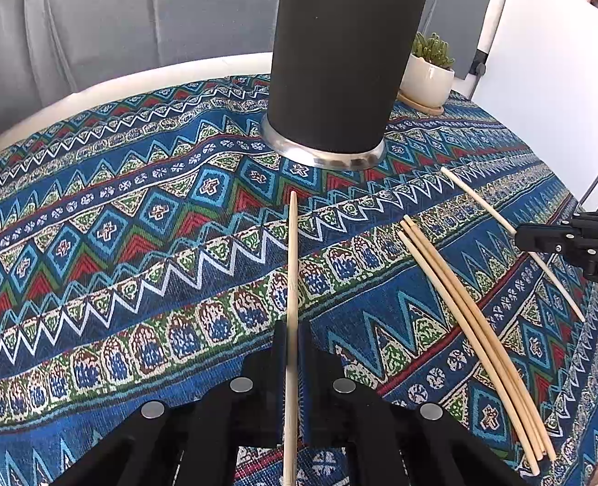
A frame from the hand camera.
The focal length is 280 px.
1. Has the tall black utensil holder at pixel (343, 52) got more than 9 centimetres of space between it and the camera? (Y/N)
Y.
2. what is distance of the spot at (339, 418) to the camera
Spell it out.
Six centimetres.
3. What's the z-distance of the pale wooden chopstick at pixel (292, 263) from the camera? Spell it out.
Fourteen centimetres.
4. Tell me: the spot at (460, 158) or the spot at (252, 266), which is nearer the camera?
The spot at (252, 266).
5. What's the z-distance of the spot at (260, 426) from the camera? Spell it out.
Six centimetres.
